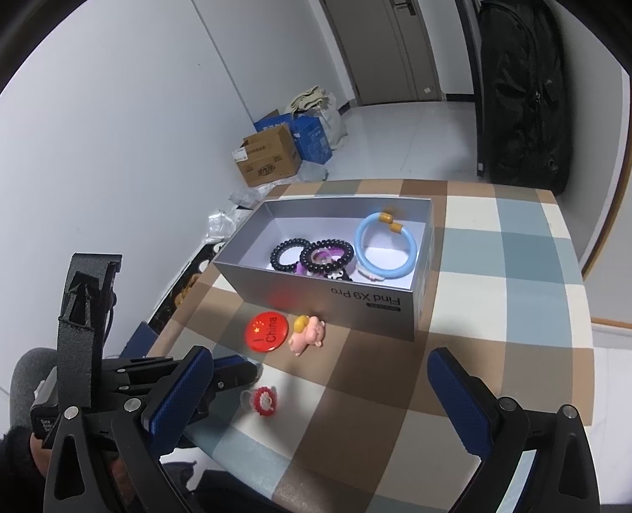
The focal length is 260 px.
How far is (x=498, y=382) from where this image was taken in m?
0.13

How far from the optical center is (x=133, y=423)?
1.92 inches

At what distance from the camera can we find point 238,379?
17.7 centimetres

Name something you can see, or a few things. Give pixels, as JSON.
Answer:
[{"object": "blue ring", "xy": [385, 247]}, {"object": "box rest dark bead bracelets", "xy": [314, 255]}]

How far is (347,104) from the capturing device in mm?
2276

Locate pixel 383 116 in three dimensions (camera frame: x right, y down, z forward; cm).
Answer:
(54.5, -115.8, 184.2)

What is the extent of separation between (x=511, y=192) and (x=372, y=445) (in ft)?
1.04

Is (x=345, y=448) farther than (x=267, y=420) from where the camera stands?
No

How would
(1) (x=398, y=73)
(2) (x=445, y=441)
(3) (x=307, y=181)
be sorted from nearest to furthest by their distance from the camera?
(2) (x=445, y=441) → (3) (x=307, y=181) → (1) (x=398, y=73)

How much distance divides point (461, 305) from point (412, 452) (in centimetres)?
12.0

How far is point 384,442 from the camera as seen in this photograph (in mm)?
132

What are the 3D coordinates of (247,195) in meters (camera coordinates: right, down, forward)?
(-0.334, -0.298, 1.204)

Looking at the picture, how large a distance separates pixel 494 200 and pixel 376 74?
2.40 m

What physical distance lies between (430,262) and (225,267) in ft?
0.60

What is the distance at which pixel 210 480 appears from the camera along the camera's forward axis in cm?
13.7

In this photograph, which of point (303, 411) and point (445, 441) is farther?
point (303, 411)

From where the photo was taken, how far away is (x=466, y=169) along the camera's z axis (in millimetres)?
1020

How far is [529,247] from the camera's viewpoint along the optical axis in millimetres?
190
